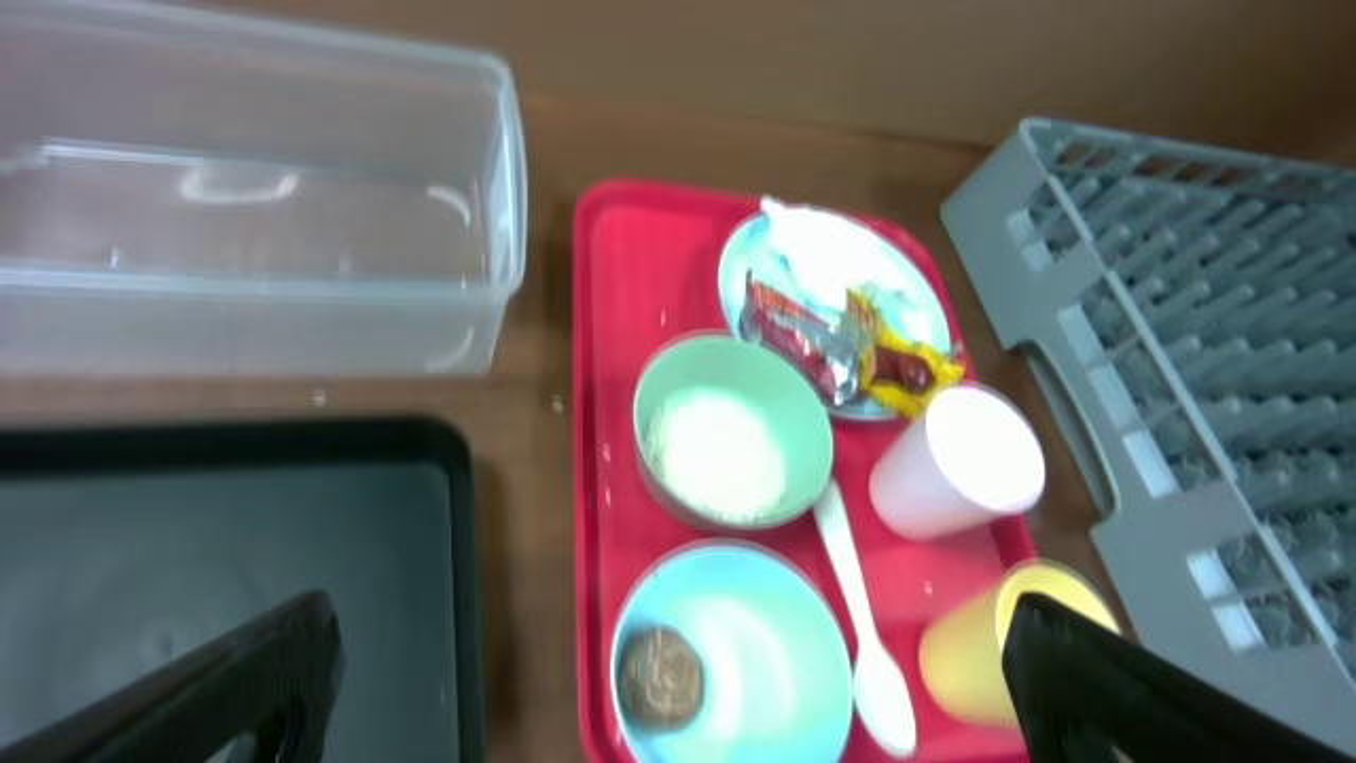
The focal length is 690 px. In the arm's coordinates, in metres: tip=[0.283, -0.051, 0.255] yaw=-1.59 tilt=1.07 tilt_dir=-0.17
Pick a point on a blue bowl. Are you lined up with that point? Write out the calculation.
Blue bowl: at (774, 634)
Going straight down, the gripper lands: below the picture
Offset right in the picture ≈ 0.127 m
Offset up in the picture ≈ 0.071 m
Picture right, in the arm's axes = (cos(yaw), sin(yaw)) = (cos(-1.59), sin(-1.59)) = (-0.019, -1.000)
Picture up, in the arm's axes = (-sin(yaw), cos(yaw)) = (1.000, -0.019)
Move = offset right × picture right + offset up × picture up = 0.127 × (-0.019, -1.000) + 0.071 × (1.000, -0.019) = (0.069, -0.128) m
Goal = tip + move = (0.283, -0.051) + (0.069, -0.128) = (0.352, -0.179) m
Length of the move = √(0.069² + (-0.128)²) = 0.145 m
Lined up (within 0.02 m)? 0.145 ≥ 0.02, so no
